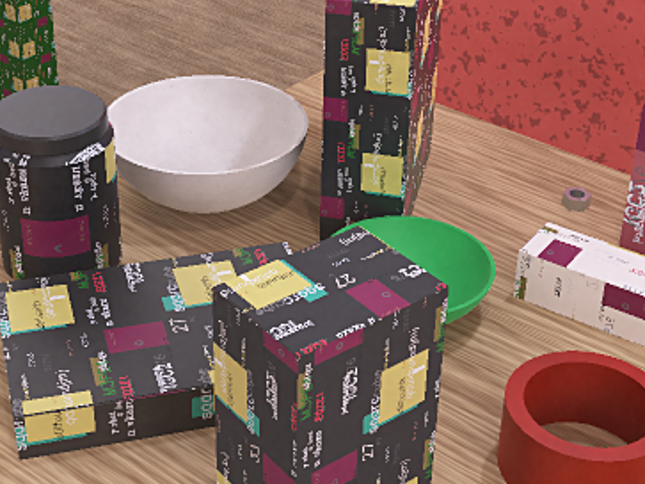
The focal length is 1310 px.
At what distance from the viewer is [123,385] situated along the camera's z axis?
0.795 metres

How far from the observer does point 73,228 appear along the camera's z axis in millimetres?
898

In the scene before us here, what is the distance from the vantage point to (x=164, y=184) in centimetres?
96.4

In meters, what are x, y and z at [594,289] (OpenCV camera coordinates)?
(0.184, 0.032, 0.898)

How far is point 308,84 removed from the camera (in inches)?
47.76

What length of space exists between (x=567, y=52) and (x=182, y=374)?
61.8 centimetres

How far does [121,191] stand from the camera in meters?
1.048

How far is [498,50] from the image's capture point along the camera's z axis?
1.314 metres

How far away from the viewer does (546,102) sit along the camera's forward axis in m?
1.303

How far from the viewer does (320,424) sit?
648 millimetres

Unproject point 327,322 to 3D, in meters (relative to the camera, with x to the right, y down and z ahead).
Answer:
(0.002, 0.039, 0.635)

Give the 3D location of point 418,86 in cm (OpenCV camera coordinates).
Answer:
(6.9, -11.3, 94.9)

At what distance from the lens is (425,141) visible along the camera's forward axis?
3.474ft
